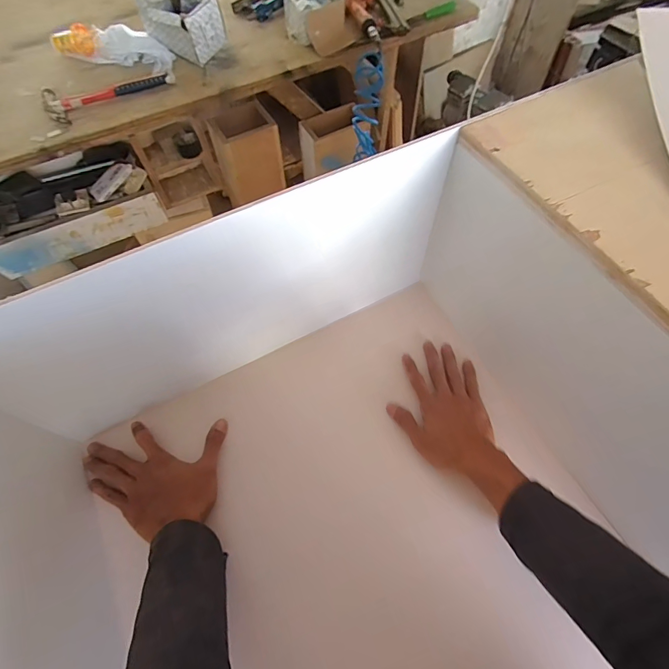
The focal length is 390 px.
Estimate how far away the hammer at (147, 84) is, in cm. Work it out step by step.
Edges: (41, 100), (174, 83)
Actual size across the line of sight ≈ 33.5 cm
Size in pixels = √((174 - 41)² + (100 - 83)²) = 134 px
Distance from the camera = focal length · actual size / size in pixels = 390 · 33.5 / 134 = 97.5 cm
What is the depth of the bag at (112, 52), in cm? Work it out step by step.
Edges: (52, 34), (173, 66)
Actual size across the line of sight ≈ 32.7 cm
Size in pixels = √((173 - 52)² + (66 - 34)²) = 125 px
Distance from the camera = focal length · actual size / size in pixels = 390 · 32.7 / 125 = 102.0 cm
